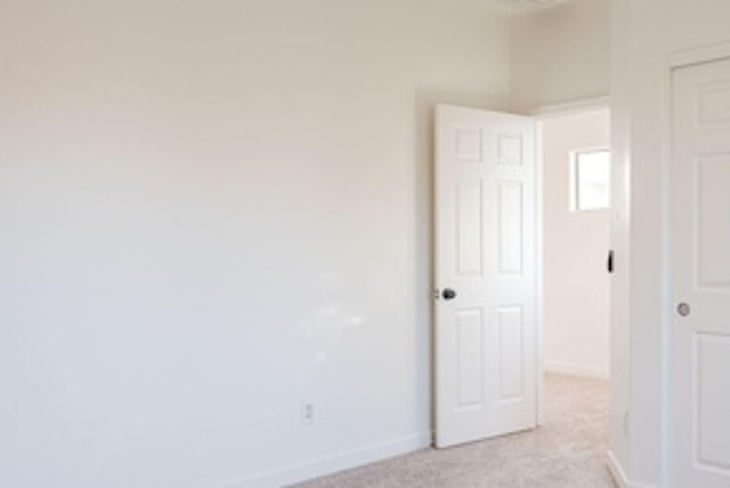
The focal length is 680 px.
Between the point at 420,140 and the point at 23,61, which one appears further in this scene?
the point at 420,140

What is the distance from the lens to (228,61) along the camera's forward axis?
3.64 meters

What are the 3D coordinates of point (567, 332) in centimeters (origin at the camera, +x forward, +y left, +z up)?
(642, -202, -87)

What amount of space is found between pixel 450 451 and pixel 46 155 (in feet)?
8.66

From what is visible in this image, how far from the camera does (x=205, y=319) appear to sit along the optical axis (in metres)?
3.58

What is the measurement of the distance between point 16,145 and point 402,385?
7.64 ft

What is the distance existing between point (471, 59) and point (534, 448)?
8.49ft

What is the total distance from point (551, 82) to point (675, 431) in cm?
248

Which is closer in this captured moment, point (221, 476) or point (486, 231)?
point (221, 476)

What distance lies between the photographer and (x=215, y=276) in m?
3.62

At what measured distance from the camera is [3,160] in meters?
3.12

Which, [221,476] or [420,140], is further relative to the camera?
[420,140]

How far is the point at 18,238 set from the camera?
315 cm

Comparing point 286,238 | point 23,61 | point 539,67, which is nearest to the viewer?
point 23,61

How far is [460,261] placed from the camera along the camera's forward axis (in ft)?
14.1

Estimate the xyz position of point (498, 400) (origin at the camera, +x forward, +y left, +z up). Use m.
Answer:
(4.40, -0.91, -1.04)

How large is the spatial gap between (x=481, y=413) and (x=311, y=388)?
1.17 m

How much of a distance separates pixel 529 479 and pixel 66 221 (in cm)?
255

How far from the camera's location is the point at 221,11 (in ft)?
11.9

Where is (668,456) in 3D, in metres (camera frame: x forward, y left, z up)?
(3.02, -1.46, -1.02)

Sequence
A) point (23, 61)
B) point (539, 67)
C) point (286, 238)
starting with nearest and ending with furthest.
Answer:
point (23, 61) < point (286, 238) < point (539, 67)

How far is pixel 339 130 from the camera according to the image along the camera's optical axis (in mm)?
3995

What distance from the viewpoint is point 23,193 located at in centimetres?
316
